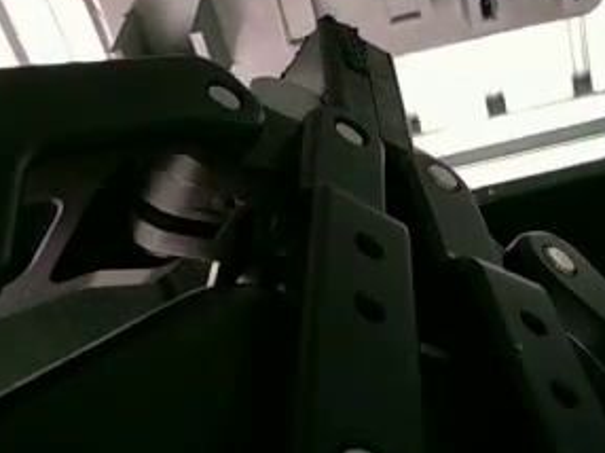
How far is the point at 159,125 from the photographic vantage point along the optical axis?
4.14 inches

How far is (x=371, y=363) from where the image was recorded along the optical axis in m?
0.082

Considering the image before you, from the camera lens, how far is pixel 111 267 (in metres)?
0.112

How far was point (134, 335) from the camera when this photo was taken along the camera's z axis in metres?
0.081

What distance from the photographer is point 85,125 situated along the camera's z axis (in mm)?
98

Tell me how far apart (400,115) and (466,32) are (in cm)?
22.5

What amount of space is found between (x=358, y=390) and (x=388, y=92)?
0.273ft

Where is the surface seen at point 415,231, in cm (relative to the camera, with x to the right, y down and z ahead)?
(1.6, 0.1, 12.0)

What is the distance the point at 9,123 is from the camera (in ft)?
0.301

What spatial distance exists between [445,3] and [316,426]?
0.982ft

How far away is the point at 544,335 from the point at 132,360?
4.8cm

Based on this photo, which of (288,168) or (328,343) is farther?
(288,168)

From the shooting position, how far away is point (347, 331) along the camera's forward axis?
84mm

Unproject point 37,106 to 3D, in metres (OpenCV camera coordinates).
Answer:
(-0.031, -0.014, 0.096)

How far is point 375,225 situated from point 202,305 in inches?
1.02

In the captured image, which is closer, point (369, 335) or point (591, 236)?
point (369, 335)

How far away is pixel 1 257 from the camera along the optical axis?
0.255 ft

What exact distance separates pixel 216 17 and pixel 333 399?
0.973 feet

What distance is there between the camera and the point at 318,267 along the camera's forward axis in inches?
3.56

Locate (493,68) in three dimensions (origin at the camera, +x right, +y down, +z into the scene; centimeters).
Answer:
(8.6, -7.1, 37.2)

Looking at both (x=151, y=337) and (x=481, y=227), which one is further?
(x=481, y=227)

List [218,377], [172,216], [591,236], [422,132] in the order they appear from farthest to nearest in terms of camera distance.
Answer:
[591,236] > [422,132] > [172,216] > [218,377]

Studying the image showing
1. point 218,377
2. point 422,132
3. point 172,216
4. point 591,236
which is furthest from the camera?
point 591,236
